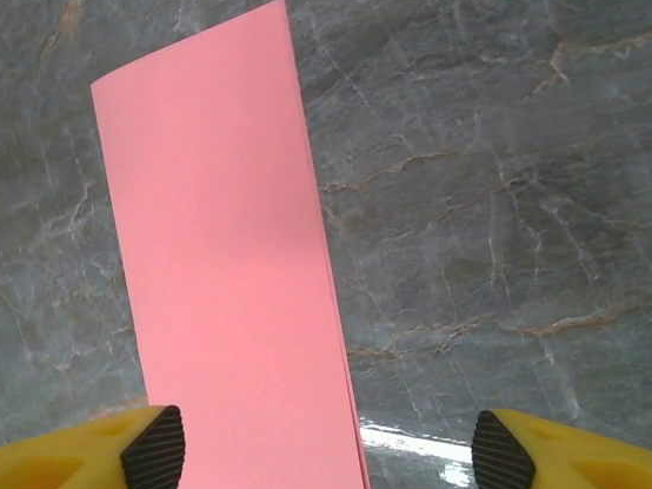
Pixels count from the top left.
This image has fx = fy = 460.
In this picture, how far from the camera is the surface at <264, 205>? roughly 16.2 cm
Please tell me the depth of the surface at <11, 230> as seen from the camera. roughly 23.0 cm
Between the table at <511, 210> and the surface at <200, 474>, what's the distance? roughly 15.9 cm
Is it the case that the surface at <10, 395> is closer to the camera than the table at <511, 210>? no
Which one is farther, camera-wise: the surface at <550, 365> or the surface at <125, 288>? the surface at <125, 288>
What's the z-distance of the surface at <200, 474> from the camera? roughly 18.8 cm
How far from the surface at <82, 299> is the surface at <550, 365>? roughly 19.4 cm
